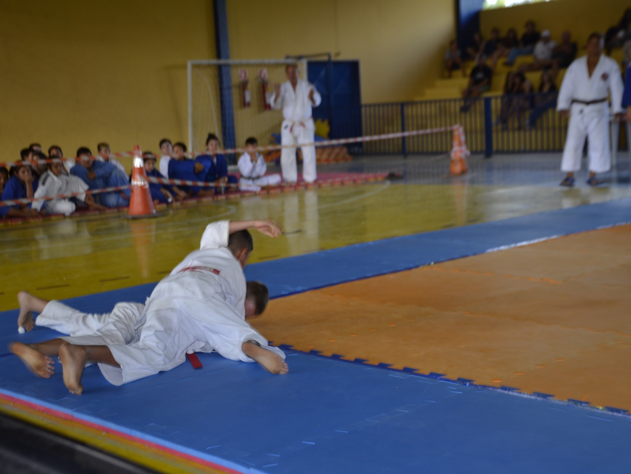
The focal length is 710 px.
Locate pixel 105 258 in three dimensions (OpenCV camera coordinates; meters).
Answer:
(-1.70, 0.18, 5.73)

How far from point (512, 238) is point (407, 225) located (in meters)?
1.29

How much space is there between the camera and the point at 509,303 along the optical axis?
12.2ft

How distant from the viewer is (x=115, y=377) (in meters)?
2.76

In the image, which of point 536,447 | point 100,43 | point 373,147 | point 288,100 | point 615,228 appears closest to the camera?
point 536,447

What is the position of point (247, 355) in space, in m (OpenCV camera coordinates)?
(-0.28, 0.49, 2.93)

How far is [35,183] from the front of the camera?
8.79 metres

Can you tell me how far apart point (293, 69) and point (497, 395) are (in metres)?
9.37

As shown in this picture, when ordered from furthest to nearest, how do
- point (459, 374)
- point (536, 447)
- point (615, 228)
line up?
1. point (615, 228)
2. point (459, 374)
3. point (536, 447)

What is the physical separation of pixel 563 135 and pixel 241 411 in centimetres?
1388

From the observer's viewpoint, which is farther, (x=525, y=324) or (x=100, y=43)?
(x=100, y=43)

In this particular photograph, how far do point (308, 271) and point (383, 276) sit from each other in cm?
53

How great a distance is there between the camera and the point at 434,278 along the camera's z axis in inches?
171

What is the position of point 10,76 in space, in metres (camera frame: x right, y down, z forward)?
(-5.25, -2.75, 12.14)

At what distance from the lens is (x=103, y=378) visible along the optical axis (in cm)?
290

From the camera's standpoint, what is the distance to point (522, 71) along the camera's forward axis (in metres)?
17.1

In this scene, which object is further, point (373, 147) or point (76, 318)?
point (373, 147)

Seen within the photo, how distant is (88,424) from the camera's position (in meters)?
2.43

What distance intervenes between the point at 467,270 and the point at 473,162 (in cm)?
1012

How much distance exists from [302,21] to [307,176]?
22.6 ft

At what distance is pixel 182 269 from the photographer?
126 inches

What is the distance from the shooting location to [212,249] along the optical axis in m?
3.27

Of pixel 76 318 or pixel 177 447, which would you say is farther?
pixel 76 318
